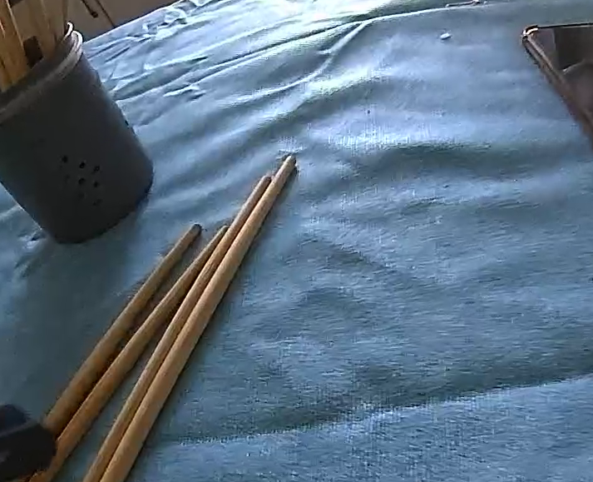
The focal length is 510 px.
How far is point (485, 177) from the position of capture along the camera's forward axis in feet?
0.680

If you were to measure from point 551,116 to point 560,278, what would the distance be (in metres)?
0.100

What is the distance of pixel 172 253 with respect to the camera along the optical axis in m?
0.229

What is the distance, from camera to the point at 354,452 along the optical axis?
14.4cm

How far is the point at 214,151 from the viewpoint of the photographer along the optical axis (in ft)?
0.925

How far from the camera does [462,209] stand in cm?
19.9

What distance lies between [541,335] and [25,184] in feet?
0.787

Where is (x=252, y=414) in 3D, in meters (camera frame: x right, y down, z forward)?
(-0.015, 0.058, 0.164)

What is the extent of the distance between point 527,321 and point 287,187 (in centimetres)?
12.6

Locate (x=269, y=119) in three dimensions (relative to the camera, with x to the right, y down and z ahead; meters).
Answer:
(-0.014, -0.070, 0.285)

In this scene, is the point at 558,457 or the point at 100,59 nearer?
the point at 558,457

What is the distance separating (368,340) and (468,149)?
105 millimetres

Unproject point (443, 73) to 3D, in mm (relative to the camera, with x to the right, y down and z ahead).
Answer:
(82, -97, 270)

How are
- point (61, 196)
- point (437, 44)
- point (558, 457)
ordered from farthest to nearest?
point (437, 44) > point (61, 196) > point (558, 457)

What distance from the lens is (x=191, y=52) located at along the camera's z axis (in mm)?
403

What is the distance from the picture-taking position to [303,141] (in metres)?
0.261

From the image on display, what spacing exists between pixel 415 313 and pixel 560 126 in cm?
12.6

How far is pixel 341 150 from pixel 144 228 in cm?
10.6

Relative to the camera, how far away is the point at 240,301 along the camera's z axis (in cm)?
20.1

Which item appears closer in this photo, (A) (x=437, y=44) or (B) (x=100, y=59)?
(A) (x=437, y=44)

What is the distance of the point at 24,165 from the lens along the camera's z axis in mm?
225

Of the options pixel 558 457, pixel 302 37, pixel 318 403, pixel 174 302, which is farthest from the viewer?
pixel 302 37

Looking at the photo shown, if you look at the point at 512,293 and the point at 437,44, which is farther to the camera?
the point at 437,44
